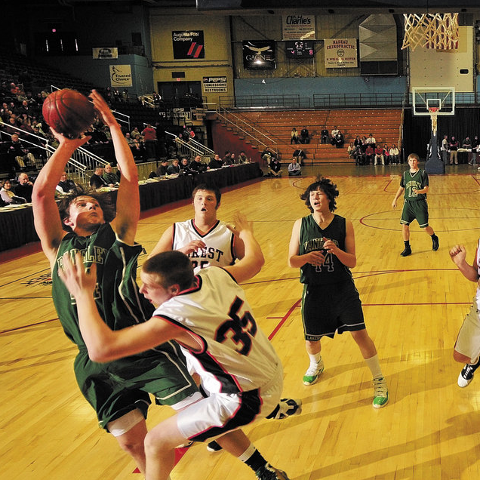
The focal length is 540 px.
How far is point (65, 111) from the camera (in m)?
2.58
